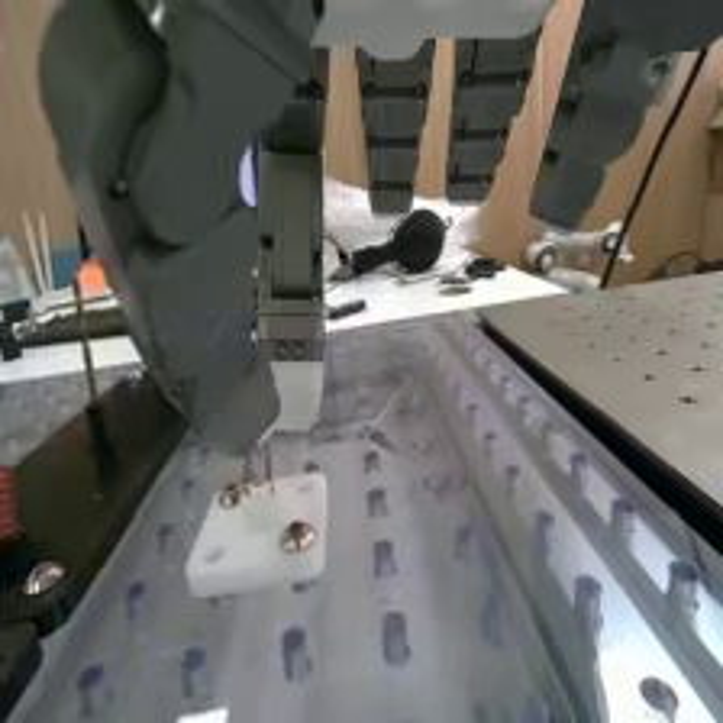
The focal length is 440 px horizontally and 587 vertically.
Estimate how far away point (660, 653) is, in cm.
9.6
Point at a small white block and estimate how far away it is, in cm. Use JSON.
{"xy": [237, 547], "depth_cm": 13.2}
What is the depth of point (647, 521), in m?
0.130
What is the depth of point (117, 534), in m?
0.153
